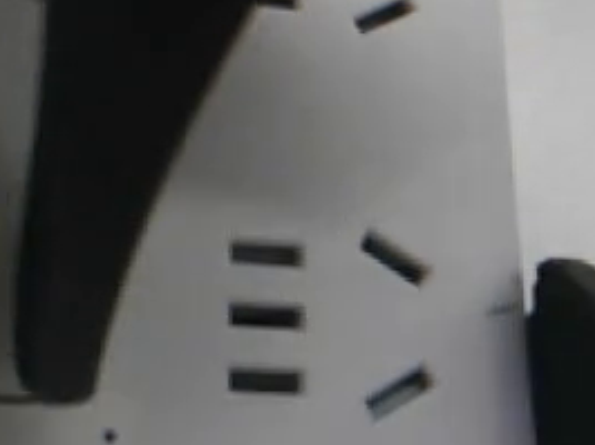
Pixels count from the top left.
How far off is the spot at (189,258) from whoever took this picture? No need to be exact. 4 inches
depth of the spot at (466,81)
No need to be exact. 5 inches
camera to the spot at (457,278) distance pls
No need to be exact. 5 inches
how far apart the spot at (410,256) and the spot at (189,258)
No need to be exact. 1 inch
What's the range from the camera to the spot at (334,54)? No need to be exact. 5 inches
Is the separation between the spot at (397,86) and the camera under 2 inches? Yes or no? no
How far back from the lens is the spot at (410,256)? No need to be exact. 5 inches
